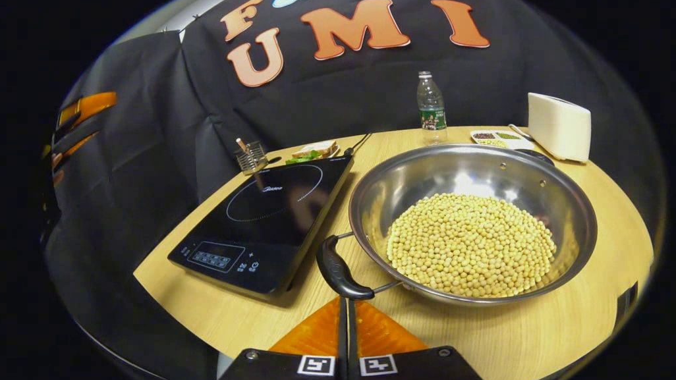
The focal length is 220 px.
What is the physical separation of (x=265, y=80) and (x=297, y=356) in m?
0.92

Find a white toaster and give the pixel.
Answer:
(559,127)

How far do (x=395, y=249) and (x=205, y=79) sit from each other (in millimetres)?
1139

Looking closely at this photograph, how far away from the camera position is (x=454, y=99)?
1.922 feet

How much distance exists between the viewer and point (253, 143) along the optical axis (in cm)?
62.5

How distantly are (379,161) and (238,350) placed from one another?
477 mm

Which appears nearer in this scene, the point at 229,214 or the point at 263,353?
the point at 263,353

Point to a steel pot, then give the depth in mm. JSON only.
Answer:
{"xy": [502, 183], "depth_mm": 238}

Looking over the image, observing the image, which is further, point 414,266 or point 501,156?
point 501,156

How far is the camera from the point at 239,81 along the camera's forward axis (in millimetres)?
731

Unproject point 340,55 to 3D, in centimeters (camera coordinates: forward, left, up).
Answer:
(59.4, -0.2, 53.3)

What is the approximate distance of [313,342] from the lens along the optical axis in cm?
7.9

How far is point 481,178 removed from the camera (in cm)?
25.9

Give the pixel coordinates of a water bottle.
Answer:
(430, 109)

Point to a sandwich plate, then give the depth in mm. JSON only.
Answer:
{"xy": [314, 152], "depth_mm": 502}

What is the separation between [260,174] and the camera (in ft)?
1.50

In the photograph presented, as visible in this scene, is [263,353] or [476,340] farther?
[476,340]

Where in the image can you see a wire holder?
(250,157)

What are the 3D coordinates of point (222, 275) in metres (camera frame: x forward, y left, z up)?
(0.197, 0.134, -0.107)

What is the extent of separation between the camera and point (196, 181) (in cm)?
90.0

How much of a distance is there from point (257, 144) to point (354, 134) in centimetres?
35.6

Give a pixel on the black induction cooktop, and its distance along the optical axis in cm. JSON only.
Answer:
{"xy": [265, 219], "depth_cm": 27.9}

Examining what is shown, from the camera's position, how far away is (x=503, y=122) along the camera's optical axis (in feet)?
1.81
